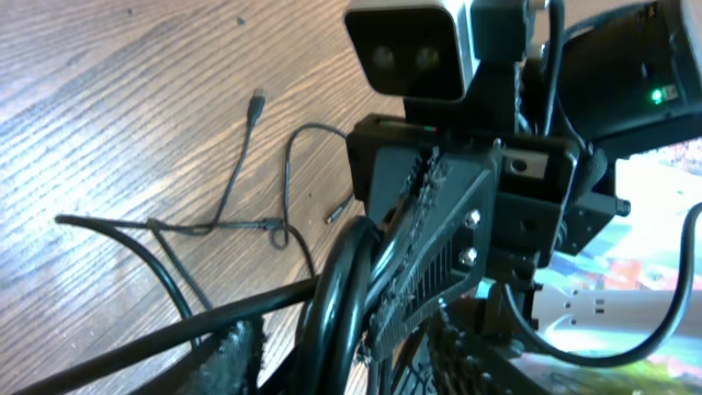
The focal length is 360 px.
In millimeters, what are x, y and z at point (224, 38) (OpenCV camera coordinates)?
(-144, -179, 399)

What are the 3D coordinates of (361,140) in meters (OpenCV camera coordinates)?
(0.004, -0.027, 0.169)

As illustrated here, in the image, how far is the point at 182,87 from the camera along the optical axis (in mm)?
358

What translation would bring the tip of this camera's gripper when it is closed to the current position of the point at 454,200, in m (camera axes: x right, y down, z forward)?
(0.038, -0.033, 0.035)

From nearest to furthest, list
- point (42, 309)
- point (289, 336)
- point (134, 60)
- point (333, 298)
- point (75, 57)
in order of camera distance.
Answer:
1. point (333, 298)
2. point (42, 309)
3. point (75, 57)
4. point (134, 60)
5. point (289, 336)

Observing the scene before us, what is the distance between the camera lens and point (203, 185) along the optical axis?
1.160 ft

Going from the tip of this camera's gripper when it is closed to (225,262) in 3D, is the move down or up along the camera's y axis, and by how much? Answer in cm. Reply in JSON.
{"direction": "down", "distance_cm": 3.1}

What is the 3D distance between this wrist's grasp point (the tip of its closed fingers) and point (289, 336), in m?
0.319

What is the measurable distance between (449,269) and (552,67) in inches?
4.28

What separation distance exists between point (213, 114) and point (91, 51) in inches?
4.44

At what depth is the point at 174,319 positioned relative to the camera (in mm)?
314

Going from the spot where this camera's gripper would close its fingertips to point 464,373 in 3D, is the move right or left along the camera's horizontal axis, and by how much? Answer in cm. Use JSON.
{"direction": "right", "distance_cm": 2.3}

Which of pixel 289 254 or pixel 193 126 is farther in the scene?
pixel 289 254

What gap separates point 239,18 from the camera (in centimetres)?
41.9

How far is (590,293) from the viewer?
0.375 metres

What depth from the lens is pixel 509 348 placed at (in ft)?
1.346

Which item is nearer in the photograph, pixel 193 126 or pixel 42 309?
pixel 42 309

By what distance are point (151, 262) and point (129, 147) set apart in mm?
105

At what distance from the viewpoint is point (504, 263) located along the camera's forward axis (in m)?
0.164

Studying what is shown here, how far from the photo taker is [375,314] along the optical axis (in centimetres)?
11.4

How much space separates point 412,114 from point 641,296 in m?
0.337

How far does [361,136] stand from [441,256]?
67 millimetres

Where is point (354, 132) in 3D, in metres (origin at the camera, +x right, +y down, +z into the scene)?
(0.001, -0.031, 0.170)

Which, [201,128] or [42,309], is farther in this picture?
[201,128]

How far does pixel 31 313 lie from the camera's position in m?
0.254

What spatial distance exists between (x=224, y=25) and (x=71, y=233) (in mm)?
266

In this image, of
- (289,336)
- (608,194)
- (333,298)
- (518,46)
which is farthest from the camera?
(289,336)
